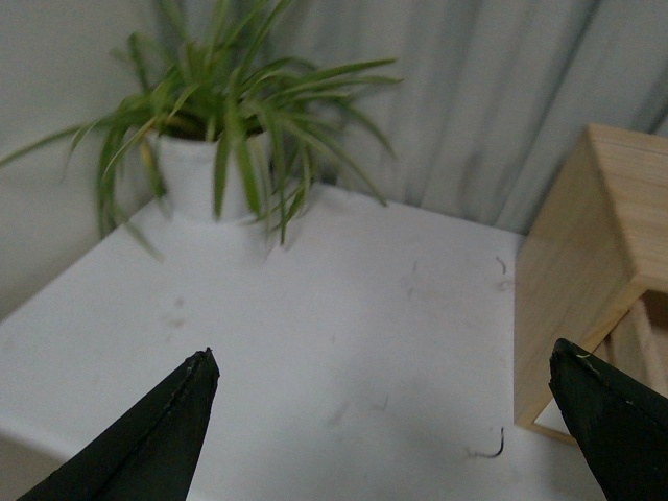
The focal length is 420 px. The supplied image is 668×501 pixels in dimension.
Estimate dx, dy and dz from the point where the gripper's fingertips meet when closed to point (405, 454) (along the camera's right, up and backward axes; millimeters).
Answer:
(54, -152, -261)

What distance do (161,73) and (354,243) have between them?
13.24 inches

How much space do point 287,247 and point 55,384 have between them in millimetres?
290

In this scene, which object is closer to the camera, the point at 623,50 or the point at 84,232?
the point at 623,50

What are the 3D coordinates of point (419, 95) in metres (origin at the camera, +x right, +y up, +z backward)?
(0.110, 0.207, -0.536)

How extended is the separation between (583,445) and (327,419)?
0.318m

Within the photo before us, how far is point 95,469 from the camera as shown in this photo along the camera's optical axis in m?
0.064

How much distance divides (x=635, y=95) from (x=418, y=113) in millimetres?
241

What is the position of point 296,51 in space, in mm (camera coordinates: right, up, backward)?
(-49, 268, -544)

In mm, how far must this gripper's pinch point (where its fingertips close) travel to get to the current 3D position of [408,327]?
381

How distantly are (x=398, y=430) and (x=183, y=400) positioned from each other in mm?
336

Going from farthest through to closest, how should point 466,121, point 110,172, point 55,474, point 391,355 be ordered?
point 466,121
point 110,172
point 391,355
point 55,474

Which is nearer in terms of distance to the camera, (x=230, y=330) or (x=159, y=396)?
(x=159, y=396)

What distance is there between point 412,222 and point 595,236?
30.5 cm

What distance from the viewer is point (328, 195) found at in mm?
653

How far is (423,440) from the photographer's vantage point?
372 mm

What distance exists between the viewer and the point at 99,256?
51.1cm

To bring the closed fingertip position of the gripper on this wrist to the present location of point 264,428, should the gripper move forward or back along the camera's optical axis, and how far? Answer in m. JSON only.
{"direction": "forward", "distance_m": 0.267}

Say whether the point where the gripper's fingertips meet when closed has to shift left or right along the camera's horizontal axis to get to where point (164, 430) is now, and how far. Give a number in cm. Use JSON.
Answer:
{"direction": "left", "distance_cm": 4.0}

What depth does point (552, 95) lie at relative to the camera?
1.599 ft

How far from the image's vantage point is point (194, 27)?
548 millimetres

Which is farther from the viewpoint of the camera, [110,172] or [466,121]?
[466,121]

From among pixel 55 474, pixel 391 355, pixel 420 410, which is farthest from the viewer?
pixel 391 355

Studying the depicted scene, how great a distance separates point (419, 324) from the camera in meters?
0.476

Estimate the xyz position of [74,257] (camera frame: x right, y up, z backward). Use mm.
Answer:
(-324, -1, -517)

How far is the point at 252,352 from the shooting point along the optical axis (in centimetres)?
42.8

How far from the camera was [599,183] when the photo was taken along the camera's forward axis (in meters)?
0.353
